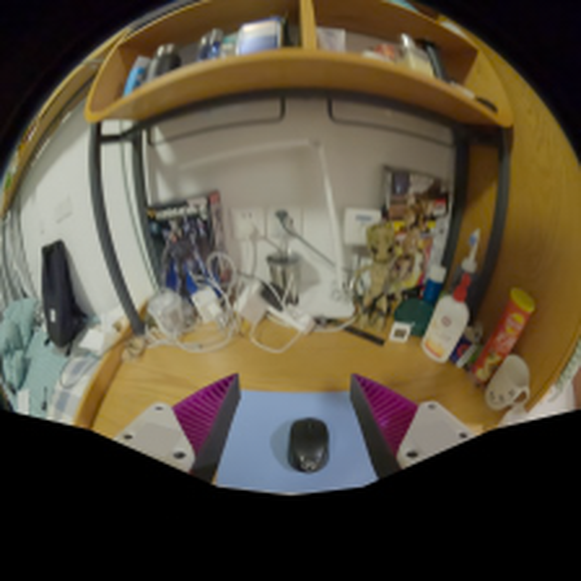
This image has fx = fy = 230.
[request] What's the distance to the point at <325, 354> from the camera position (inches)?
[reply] Looks like 18.2 in.
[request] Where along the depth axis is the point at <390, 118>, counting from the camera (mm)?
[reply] Around 395 mm.
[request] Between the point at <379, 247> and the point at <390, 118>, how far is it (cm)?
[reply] Somewhere around 34.5 cm.
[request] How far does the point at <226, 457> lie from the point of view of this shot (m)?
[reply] That's 0.270 m.
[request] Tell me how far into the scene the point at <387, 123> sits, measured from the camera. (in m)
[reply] About 0.405 m.
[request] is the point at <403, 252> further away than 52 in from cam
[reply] No
